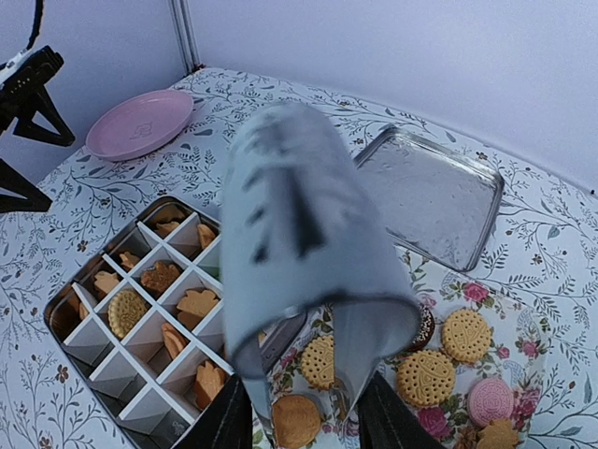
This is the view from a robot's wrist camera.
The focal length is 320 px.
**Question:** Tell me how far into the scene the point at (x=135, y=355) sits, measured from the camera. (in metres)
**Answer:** 0.213 m or so.

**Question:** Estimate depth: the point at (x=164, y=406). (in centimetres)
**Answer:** I'd estimate 20.6 cm.

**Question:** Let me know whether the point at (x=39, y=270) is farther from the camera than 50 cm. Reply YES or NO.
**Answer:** NO.

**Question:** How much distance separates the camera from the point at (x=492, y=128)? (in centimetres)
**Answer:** The depth is 43.2 cm.

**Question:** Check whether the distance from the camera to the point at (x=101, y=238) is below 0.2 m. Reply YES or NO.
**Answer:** NO.

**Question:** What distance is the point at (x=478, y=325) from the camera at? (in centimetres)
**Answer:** It's 24.0 cm away.

